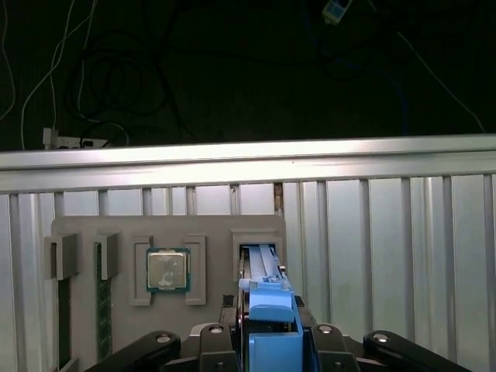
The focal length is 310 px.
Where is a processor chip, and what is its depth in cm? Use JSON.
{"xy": [167, 269], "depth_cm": 25.8}
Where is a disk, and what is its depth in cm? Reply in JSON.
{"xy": [269, 322], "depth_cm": 12.5}
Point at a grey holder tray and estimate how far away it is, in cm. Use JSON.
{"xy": [201, 227], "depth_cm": 27.0}
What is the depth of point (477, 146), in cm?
28.4
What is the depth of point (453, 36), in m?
1.109
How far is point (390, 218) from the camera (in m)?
0.285
